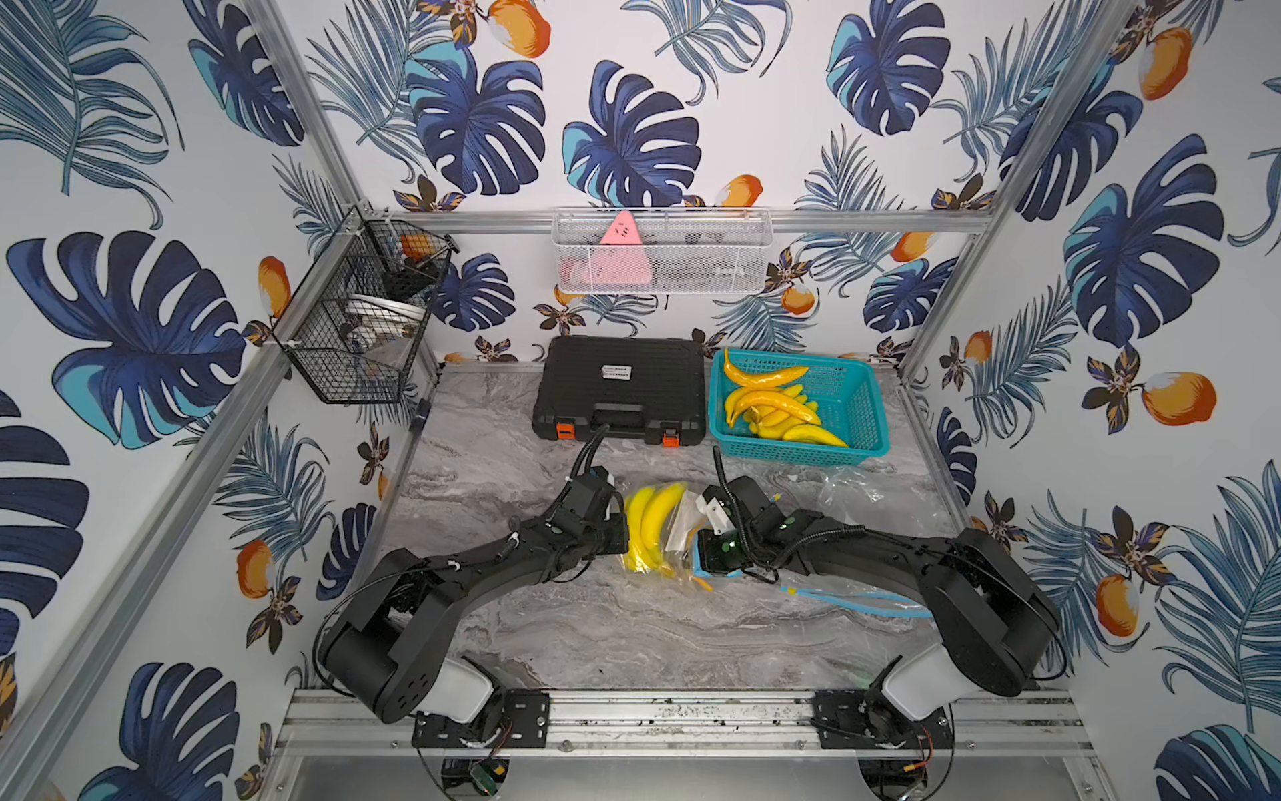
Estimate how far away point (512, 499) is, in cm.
100.4
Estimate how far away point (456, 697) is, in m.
0.584
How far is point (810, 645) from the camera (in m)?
0.836
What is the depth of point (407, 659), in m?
0.435
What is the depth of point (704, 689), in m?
0.793
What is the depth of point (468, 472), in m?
1.052
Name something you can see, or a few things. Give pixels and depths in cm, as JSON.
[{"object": "black plastic tool case", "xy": [616, 390], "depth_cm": 110.3}, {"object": "aluminium front rail", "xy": [723, 727], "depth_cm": 76.1}]
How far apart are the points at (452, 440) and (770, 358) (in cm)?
73.7
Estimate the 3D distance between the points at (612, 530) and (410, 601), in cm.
37.1
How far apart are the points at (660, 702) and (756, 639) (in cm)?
18.8
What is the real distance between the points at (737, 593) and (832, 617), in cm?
16.6
